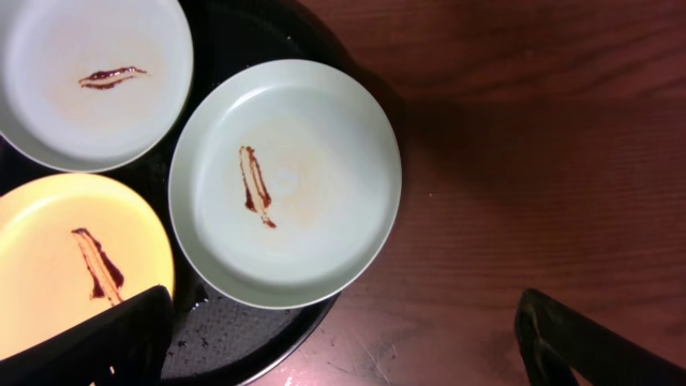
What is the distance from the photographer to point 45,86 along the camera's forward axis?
29.8 centimetres

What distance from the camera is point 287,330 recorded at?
0.877 ft

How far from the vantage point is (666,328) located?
25.0 cm

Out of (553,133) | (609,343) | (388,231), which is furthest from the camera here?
(553,133)

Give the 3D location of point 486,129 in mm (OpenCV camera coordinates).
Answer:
(118, -50, 279)

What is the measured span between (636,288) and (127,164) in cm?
41.6

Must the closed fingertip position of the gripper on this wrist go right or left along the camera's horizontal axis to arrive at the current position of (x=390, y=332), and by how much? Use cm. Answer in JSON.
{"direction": "right", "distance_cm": 3.9}

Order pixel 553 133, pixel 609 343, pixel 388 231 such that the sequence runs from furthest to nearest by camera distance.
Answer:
1. pixel 553 133
2. pixel 388 231
3. pixel 609 343

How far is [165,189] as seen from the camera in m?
0.293

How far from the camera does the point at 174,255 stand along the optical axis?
0.929 feet

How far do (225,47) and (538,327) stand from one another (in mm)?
307

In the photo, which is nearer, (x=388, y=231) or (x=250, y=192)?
(x=388, y=231)

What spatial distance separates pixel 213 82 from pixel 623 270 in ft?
1.172

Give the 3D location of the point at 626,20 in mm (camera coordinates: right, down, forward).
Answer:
(232, -138, 279)

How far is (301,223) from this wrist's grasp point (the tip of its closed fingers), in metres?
0.173

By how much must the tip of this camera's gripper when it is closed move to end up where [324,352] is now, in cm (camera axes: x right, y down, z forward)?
(-1.2, 9.0, 17.4)

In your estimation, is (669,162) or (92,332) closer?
(92,332)

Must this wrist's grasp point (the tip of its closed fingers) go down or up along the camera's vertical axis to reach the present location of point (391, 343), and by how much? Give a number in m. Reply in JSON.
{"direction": "down", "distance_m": 0.082}

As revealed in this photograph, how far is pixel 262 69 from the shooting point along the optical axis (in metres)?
0.267

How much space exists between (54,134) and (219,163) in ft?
0.494

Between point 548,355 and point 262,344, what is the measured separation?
0.233m

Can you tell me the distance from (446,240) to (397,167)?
77 millimetres

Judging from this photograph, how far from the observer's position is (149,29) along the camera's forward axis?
0.295 meters

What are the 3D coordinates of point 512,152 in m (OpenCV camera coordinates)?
(0.137, -0.030, 0.275)

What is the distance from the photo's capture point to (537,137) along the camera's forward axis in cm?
27.5

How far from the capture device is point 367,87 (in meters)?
0.292

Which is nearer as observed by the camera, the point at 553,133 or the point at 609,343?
the point at 609,343
